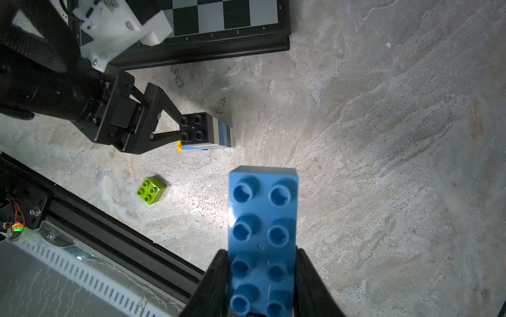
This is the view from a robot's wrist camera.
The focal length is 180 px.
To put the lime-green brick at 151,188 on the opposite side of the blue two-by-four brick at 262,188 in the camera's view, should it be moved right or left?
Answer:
right
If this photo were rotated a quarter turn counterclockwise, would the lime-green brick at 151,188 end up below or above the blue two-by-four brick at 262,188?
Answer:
below
